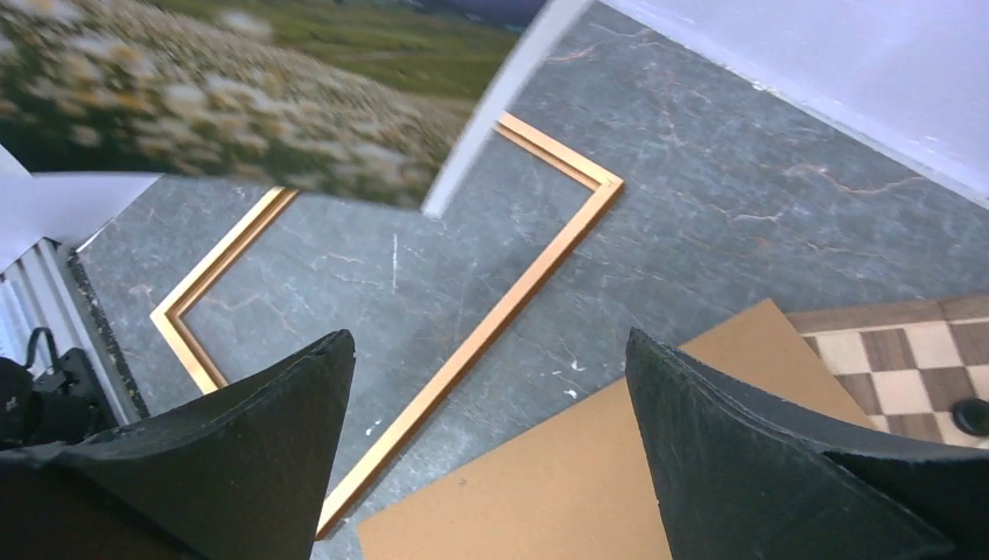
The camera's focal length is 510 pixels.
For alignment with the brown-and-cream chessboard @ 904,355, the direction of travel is right.
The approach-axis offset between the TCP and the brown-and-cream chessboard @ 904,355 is 4.2 inches.
